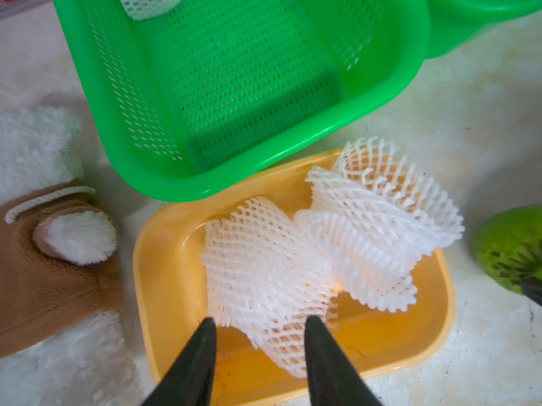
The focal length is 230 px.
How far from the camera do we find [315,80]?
0.27 meters

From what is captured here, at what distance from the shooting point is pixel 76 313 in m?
0.18

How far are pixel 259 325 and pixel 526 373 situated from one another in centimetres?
25.7

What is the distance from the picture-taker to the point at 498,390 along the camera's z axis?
228mm

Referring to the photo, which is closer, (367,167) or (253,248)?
(367,167)

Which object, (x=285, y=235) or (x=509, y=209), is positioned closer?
(x=285, y=235)

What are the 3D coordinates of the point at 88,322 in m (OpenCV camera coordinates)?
(-0.152, 0.093, 0.183)

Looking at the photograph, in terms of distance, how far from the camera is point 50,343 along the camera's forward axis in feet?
0.56

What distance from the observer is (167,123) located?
0.844ft

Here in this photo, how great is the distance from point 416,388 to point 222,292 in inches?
8.16

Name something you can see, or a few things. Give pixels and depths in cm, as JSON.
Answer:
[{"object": "white plush bear", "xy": [18, 246], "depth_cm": 16.8}, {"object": "yellow tray", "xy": [162, 280], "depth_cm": 21.6}]

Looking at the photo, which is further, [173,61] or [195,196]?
[173,61]

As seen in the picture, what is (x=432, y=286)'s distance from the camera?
0.19m

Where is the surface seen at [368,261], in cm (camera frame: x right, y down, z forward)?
(7.2, 4.1, 17.6)

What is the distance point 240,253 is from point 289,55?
0.740 ft

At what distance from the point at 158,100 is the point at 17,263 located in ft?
0.64

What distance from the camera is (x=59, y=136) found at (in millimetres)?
210

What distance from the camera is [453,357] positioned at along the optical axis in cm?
23.3
